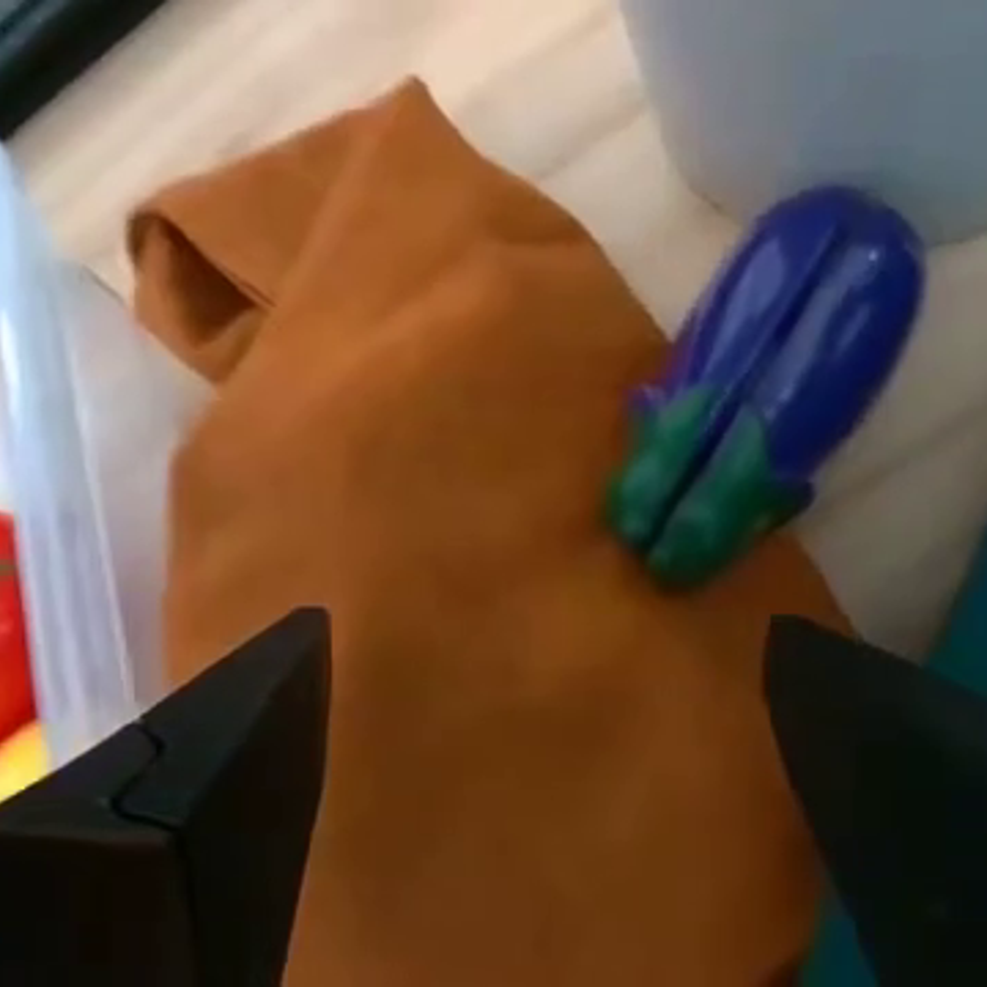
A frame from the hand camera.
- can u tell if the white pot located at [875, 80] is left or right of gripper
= right
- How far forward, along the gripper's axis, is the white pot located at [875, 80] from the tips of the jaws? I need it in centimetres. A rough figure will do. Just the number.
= 4
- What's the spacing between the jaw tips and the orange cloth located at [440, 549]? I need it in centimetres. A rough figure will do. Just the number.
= 3
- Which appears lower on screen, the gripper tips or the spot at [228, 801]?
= the spot at [228, 801]
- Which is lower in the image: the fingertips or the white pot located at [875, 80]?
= the fingertips
